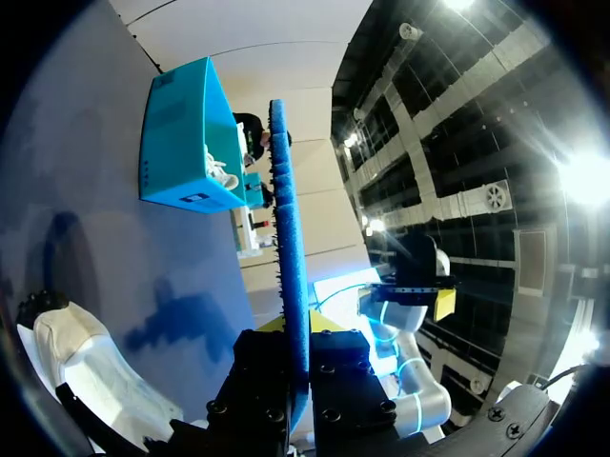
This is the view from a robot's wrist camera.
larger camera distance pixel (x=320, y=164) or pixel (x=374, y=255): pixel (x=374, y=255)
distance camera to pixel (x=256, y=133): 1.7m
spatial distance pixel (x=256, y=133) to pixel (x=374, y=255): 5.9m
